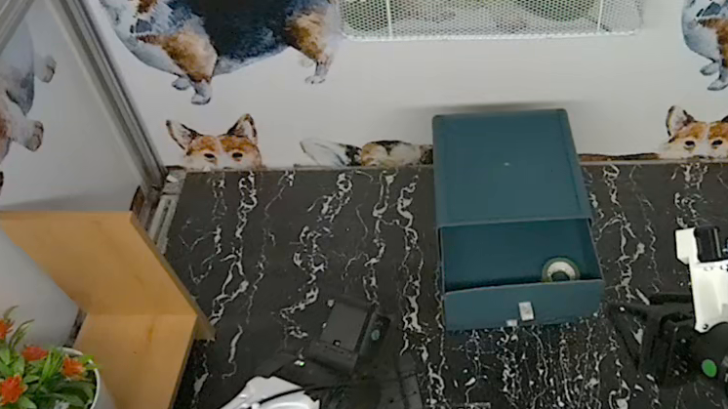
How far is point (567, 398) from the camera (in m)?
0.968
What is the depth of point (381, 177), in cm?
123.3
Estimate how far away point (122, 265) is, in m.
0.870
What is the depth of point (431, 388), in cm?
97.9
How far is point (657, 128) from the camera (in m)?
1.220
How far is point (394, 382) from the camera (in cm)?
81.8
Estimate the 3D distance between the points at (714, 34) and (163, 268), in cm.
83.9
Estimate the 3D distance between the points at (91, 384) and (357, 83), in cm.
59.4
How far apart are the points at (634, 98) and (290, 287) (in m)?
0.624
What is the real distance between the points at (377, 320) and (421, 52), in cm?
52.5
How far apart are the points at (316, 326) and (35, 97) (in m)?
0.468
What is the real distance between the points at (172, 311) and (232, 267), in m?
0.170
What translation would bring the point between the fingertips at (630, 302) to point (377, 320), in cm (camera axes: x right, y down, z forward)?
-25.5, 1.9, 0.1
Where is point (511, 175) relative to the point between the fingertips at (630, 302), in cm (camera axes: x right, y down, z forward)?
-11.0, -14.2, 19.1
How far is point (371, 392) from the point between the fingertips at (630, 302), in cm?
29.1
